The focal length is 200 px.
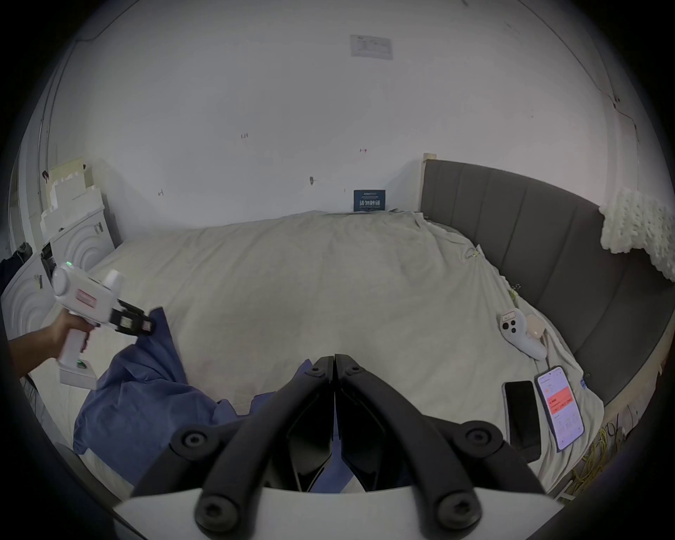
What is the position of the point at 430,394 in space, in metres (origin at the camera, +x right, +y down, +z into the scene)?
(0.139, 0.185, 0.242)

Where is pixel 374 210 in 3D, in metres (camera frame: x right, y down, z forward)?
(0.205, -0.343, 1.090)

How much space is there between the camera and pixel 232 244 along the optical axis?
0.708 m

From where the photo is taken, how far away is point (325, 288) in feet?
1.507

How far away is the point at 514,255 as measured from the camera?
0.394 metres

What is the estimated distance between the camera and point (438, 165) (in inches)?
29.66

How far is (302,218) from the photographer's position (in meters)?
0.941

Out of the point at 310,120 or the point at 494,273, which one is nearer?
the point at 494,273

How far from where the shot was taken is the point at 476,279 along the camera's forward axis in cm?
44.0

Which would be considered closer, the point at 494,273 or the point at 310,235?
the point at 494,273

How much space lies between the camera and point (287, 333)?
13.92 inches

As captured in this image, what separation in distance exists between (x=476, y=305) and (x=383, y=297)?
0.216 metres

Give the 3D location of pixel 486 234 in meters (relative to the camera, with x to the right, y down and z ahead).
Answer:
(0.464, -0.113, 0.509)

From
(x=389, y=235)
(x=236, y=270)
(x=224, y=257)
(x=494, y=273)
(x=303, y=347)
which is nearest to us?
(x=303, y=347)

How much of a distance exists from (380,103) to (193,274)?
1.135 meters

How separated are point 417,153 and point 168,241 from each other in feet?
4.705

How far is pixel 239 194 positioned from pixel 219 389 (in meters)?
1.004

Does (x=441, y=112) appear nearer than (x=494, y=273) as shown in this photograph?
No

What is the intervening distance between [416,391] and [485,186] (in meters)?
0.614

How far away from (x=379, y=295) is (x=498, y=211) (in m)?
0.440

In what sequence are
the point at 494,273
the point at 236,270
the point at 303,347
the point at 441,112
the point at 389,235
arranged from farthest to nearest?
the point at 441,112 > the point at 389,235 > the point at 236,270 > the point at 494,273 > the point at 303,347

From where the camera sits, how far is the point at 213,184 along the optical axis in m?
0.913

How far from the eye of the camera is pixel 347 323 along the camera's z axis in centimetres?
36.9
